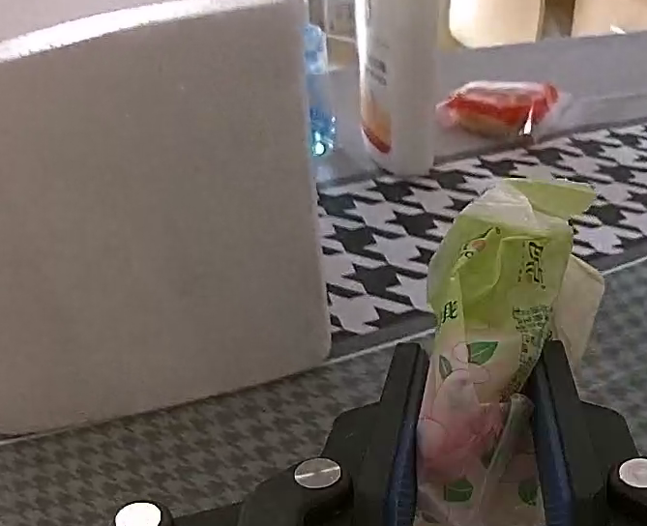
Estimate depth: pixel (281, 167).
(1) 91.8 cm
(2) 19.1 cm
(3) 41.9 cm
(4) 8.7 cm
(2) 19.1 cm

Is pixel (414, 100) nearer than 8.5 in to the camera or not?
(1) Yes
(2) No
(2) No

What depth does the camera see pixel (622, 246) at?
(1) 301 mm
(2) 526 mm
(1) 301 mm

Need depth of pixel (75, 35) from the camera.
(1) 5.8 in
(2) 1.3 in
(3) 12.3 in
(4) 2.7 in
(1) 5.8 in

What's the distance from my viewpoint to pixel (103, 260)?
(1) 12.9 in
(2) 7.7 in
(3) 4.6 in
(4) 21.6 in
(2) 7.7 in

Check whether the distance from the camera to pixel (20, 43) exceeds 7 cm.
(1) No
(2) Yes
(2) Yes

